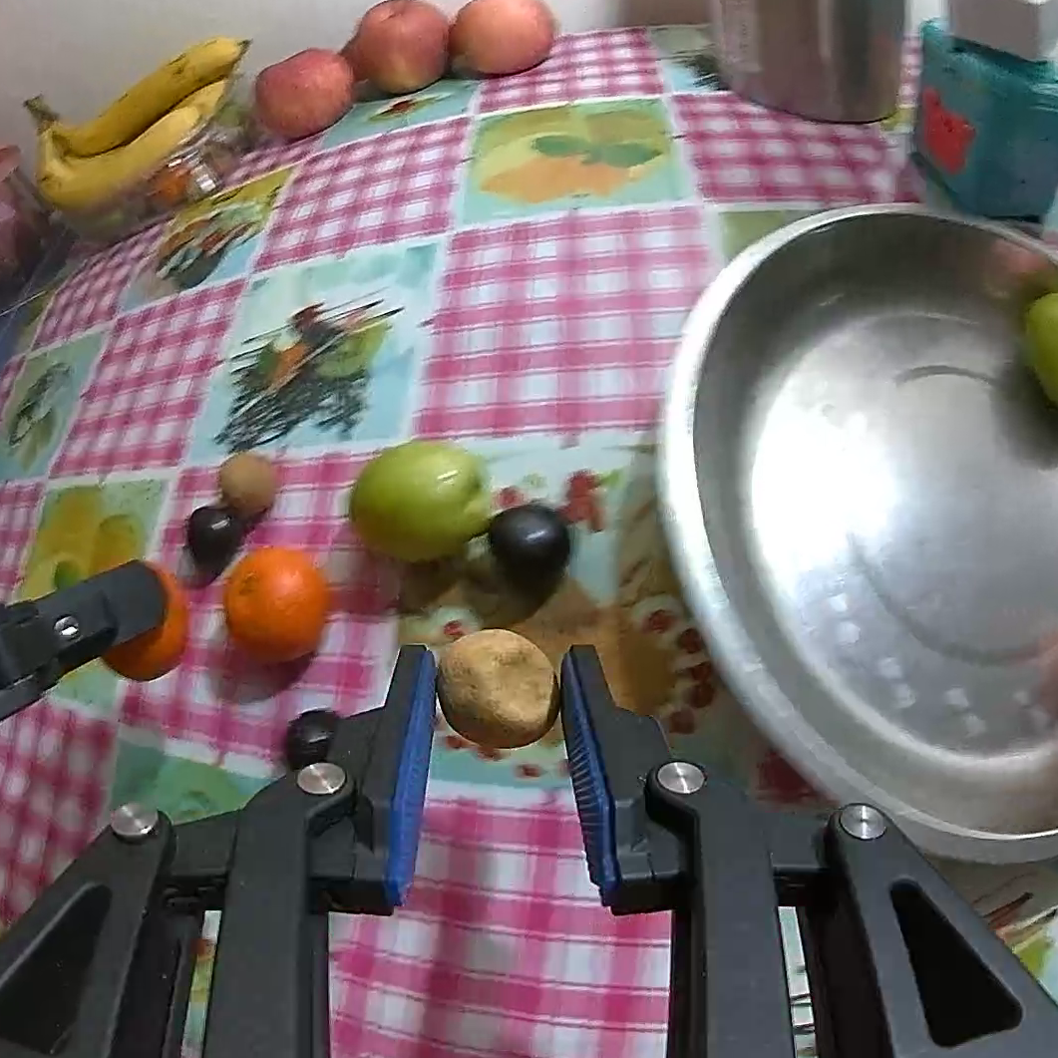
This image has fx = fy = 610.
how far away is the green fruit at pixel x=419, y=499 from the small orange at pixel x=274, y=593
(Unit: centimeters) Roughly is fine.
6 centimeters.
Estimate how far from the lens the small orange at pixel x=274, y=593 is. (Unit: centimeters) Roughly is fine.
18 centimeters.
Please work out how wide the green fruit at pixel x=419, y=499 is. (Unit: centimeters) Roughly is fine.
4 centimeters.
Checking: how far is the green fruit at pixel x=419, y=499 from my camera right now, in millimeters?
180 millimeters.
